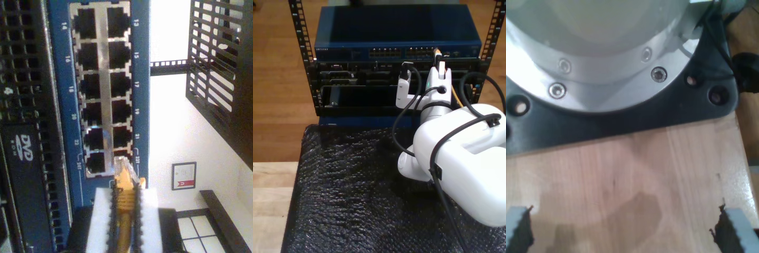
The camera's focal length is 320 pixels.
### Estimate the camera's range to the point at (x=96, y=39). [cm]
14.4 cm

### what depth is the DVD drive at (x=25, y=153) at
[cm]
15.1 cm

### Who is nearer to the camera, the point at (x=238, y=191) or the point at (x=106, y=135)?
the point at (x=106, y=135)

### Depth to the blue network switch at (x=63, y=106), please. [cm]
15.4 cm

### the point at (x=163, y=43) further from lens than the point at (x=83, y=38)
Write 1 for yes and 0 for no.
1

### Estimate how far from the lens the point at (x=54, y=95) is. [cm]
14.2 cm

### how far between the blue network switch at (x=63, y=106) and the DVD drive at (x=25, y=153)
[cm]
2.8 cm

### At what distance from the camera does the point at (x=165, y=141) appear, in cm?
384.5 cm

